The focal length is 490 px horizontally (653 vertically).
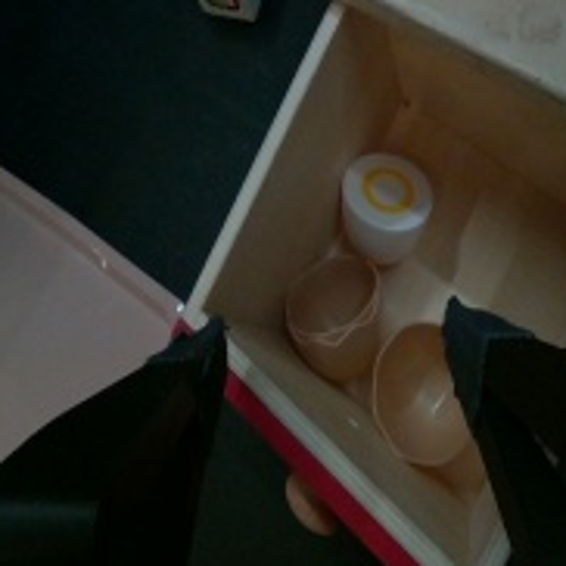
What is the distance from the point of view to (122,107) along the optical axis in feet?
1.01

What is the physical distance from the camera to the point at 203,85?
11.40 inches

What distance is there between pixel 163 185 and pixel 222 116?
45mm

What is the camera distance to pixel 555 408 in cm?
8.8

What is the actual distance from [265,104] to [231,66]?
0.103ft

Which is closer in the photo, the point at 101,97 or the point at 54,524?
the point at 54,524

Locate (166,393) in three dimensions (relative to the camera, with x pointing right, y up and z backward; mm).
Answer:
(-24, -17, -102)

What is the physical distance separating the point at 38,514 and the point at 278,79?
230mm

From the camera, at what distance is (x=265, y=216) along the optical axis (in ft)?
0.56

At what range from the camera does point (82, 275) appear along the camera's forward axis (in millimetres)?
291

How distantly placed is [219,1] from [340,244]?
13.5cm

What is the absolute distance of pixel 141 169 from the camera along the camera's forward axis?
0.961 feet

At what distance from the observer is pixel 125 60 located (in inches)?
12.41

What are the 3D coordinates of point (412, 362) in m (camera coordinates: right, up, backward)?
(0.055, -0.025, -0.205)

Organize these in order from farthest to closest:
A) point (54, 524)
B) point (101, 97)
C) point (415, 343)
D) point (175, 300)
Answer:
1. point (101, 97)
2. point (175, 300)
3. point (415, 343)
4. point (54, 524)

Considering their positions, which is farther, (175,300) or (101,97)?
(101,97)

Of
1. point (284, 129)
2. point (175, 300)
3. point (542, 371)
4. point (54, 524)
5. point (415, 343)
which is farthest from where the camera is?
point (175, 300)

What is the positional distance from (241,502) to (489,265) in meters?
0.14

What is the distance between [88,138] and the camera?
0.31 meters

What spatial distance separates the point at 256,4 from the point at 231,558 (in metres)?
0.22

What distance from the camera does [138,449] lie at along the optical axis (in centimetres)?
8.6

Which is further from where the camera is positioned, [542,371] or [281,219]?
[281,219]

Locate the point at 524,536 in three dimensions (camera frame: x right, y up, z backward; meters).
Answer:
(0.053, -0.042, -0.104)
